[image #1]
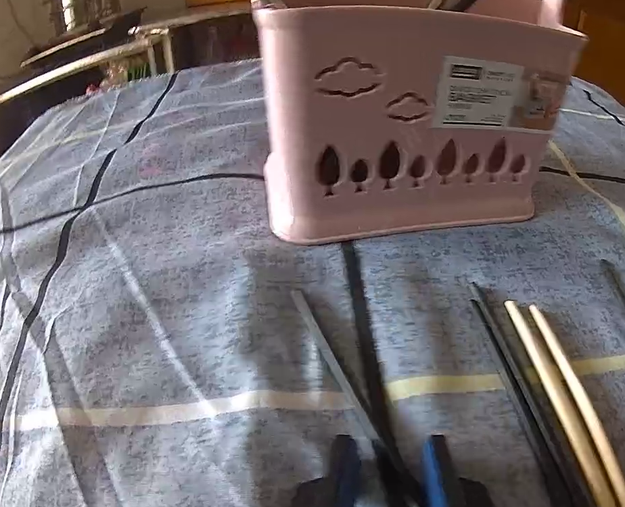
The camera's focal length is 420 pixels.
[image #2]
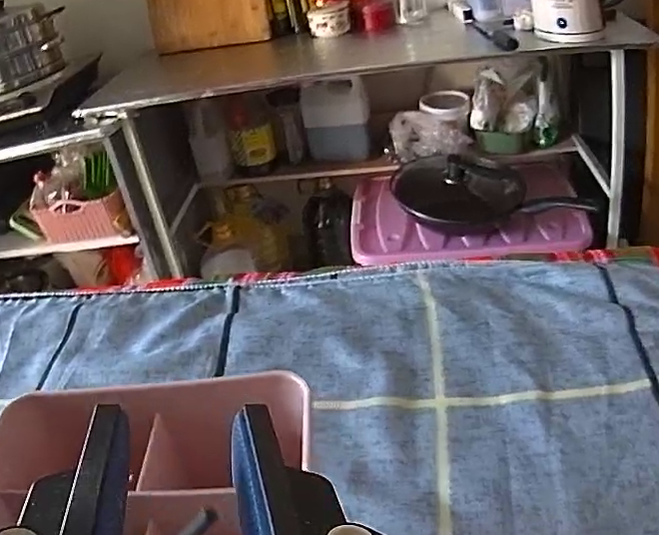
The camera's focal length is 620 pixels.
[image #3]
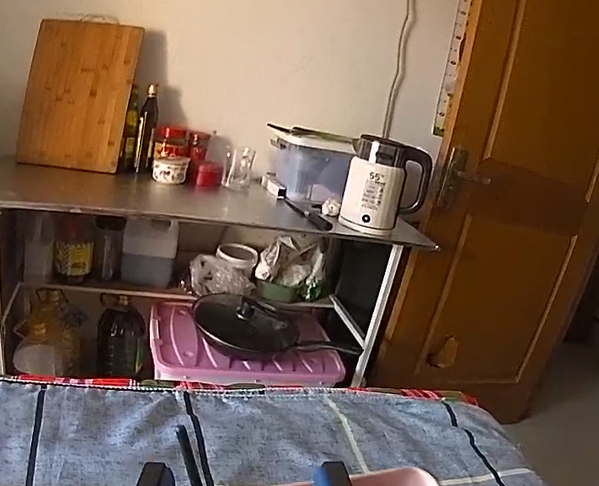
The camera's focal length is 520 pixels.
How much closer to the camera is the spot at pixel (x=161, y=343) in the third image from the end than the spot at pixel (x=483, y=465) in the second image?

210 millimetres.

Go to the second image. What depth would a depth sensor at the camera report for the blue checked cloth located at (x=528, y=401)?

Approx. 405 millimetres.

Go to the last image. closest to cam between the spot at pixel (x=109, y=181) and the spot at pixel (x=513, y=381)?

The spot at pixel (x=109, y=181).

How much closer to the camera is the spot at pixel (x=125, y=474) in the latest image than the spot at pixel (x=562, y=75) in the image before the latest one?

1008 millimetres.

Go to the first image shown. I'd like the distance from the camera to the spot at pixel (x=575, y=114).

Approx. 354 millimetres.

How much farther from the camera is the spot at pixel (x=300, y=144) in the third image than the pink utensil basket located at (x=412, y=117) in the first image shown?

1241 millimetres.

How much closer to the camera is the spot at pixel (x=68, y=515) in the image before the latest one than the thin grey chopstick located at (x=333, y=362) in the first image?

64 millimetres.

